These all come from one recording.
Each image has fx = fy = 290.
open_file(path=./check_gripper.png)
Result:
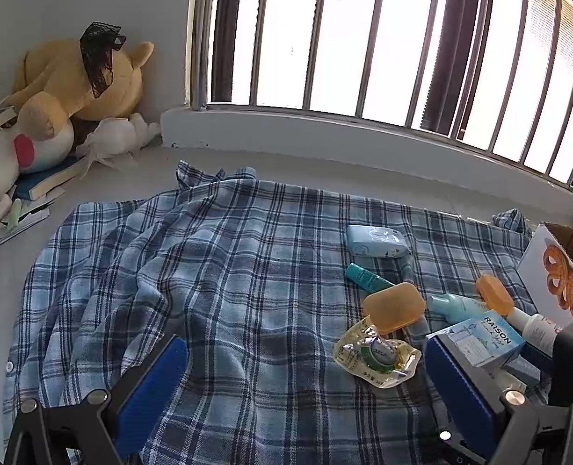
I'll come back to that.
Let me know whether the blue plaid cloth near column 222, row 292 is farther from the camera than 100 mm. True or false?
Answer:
True.
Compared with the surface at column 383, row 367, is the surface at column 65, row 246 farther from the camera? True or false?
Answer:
True.
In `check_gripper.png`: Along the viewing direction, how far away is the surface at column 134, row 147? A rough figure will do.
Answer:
580 mm.
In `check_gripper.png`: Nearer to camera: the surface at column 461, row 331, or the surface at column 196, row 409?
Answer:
The surface at column 196, row 409.
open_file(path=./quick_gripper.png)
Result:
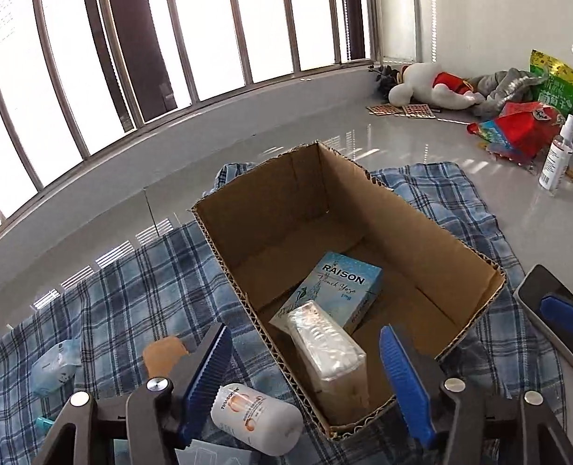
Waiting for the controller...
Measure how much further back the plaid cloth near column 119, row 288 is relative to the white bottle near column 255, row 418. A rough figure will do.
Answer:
156 mm.
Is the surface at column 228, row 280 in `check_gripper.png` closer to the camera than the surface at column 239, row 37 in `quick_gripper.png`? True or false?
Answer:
True.
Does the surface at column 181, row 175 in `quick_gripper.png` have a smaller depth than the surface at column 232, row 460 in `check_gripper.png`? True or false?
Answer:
False.
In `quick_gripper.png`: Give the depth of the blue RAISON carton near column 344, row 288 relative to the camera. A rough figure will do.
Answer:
224 mm.
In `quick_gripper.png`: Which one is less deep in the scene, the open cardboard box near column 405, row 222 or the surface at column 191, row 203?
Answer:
The open cardboard box near column 405, row 222.
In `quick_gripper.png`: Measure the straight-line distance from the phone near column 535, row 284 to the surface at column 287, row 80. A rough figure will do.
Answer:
574 mm.
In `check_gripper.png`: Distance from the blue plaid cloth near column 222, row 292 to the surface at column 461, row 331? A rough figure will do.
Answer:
231 mm.
